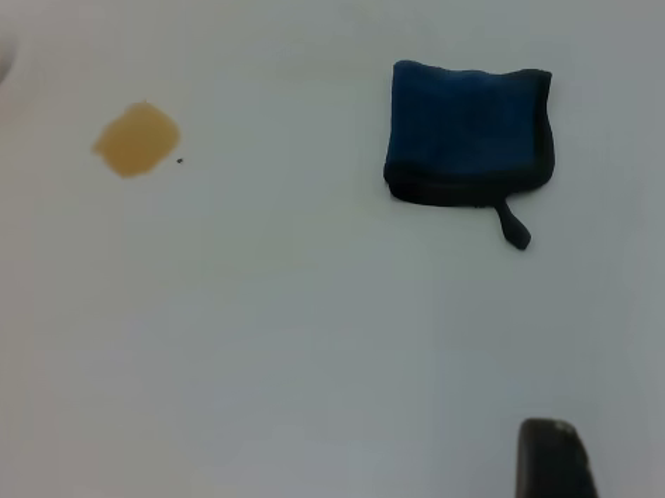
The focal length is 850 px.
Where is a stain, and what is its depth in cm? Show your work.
Location: (143, 135)
Endpoints: (110, 167), (164, 114)
Apparent span = sqrt((164 - 110)^2 + (167 - 114)^2) = 76 px
Real span: about 5.6 cm
Distance from the camera = focal length * real span / apparent span = 850 * 5.6 / 76 = 62.6 cm
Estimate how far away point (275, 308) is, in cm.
52.4
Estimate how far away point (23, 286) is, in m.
0.542
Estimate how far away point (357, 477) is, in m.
0.462
